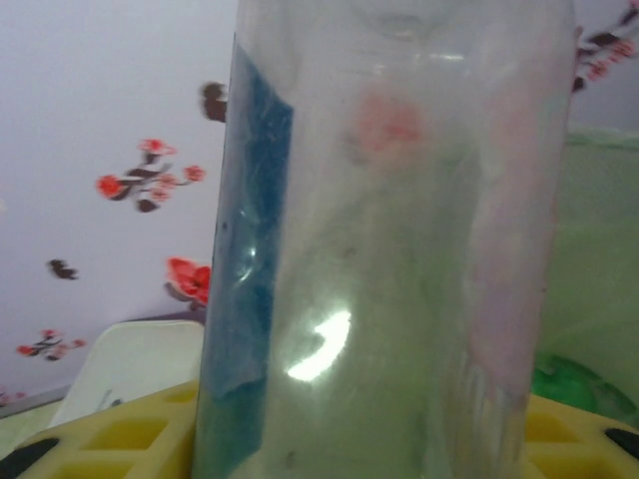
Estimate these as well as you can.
Guess how far the spot at pixel (x=36, y=185) is from the lens. Answer in a sentence. The estimated depth of the spot at pixel (x=36, y=185) from the camera is 42.6cm.
Of the two, the spot at pixel (x=9, y=298) and the spot at pixel (x=612, y=163), which is closest to the camera? Answer in a sentence. When the spot at pixel (x=9, y=298) and the spot at pixel (x=612, y=163) are compared by distance to the camera, the closer is the spot at pixel (x=612, y=163).
Give an estimate of the distance between the spot at pixel (x=614, y=298) and the spot at pixel (x=125, y=227). Answer in a sentence. The estimated distance from the spot at pixel (x=125, y=227) to the spot at pixel (x=614, y=298) is 49.8cm.
What is the distance between the camera and the spot at pixel (x=614, y=298)? Answer in a sentence. From the lens, the spot at pixel (x=614, y=298) is about 27.9cm away.
So how far is the spot at pixel (x=612, y=163) from the spot at pixel (x=9, y=298)? Answer in a sentence. Between the spot at pixel (x=612, y=163) and the spot at pixel (x=9, y=298), the distance is 71.0cm.
Depth reading at the spot at pixel (x=125, y=227)? Answer in a sentence. The range from the camera to the spot at pixel (x=125, y=227) is 47.5cm.
